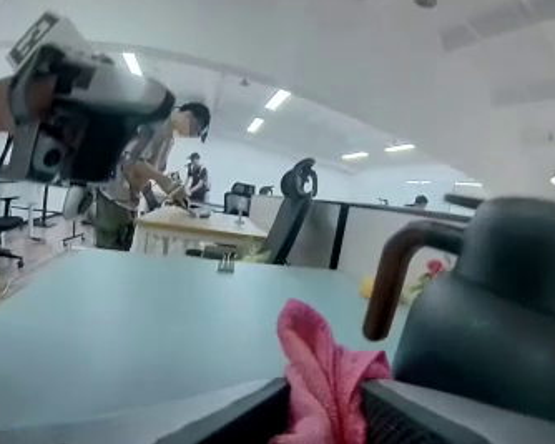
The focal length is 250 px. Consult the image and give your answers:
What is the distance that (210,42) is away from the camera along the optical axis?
225.2 centimetres

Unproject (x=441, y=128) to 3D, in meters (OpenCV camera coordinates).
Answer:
(2.276, -1.412, 3.057)

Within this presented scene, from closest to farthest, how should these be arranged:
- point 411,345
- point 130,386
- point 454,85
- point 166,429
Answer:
point 166,429 → point 411,345 → point 130,386 → point 454,85

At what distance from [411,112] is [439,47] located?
44.19 inches

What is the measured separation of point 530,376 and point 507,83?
4880 mm

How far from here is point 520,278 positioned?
76 millimetres

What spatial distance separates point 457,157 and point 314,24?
277.2 cm

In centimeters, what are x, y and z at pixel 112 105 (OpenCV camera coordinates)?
(-12.6, -8.8, 17.4)

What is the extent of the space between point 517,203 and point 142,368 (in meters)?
0.36

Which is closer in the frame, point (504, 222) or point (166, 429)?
point (166, 429)

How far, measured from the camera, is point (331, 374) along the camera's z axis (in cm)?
9.0

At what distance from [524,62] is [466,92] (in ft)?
3.19

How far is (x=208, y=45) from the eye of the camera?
2.26 meters

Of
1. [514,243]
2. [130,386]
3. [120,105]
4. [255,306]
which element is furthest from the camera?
[255,306]

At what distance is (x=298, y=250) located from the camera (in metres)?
1.28

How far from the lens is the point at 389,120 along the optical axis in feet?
9.38

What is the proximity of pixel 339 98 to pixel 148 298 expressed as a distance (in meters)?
2.86

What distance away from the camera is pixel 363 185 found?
5.38 meters

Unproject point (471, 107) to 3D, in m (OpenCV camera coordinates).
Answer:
(2.903, -1.906, 3.071)

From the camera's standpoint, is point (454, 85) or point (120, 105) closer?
point (120, 105)

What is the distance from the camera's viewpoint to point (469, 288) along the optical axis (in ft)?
0.33

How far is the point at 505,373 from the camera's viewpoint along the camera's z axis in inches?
2.54
